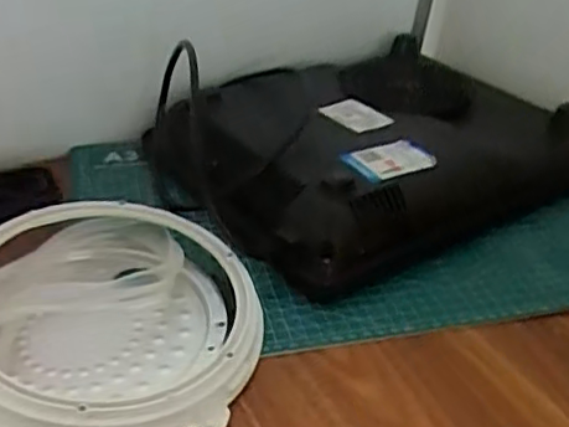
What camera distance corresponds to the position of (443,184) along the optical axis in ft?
1.878

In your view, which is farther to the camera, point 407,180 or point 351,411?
point 407,180

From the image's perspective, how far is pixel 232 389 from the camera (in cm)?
43.3

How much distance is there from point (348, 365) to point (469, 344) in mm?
78

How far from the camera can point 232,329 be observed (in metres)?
0.443

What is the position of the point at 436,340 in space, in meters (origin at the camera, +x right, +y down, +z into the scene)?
(0.097, 0.081, 0.475)

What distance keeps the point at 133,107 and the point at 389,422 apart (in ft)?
1.179

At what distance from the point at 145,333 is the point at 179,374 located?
51 mm

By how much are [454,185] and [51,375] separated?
325mm

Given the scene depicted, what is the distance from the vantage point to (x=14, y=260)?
54.9 centimetres

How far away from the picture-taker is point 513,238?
576 mm

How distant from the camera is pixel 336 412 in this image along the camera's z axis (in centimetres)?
43.5

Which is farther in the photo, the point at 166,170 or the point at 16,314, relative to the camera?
the point at 166,170

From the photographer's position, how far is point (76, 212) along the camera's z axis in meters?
0.542

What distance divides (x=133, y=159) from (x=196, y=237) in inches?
6.88

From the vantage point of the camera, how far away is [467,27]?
0.859 meters

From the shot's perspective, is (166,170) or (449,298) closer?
(449,298)

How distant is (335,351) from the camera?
470 mm

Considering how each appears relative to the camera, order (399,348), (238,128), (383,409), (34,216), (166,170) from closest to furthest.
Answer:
1. (383,409)
2. (399,348)
3. (34,216)
4. (166,170)
5. (238,128)

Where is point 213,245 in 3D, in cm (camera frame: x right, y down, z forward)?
(-5.0, 2.2, 52.7)

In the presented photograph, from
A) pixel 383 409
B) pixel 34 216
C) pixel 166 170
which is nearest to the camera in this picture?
pixel 383 409

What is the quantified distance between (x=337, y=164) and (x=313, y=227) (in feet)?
0.167

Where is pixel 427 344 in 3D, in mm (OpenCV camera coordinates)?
(90, 82, 470)
